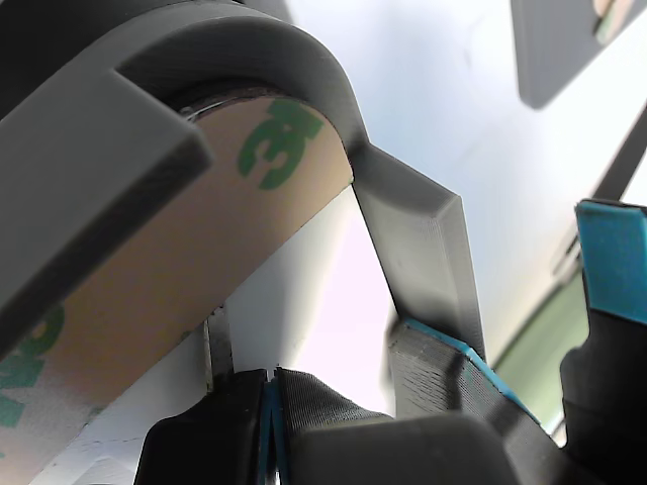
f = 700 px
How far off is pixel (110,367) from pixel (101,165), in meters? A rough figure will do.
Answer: 0.04 m
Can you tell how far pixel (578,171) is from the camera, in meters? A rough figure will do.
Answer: 0.42 m
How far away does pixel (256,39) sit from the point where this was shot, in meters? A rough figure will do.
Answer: 0.09 m
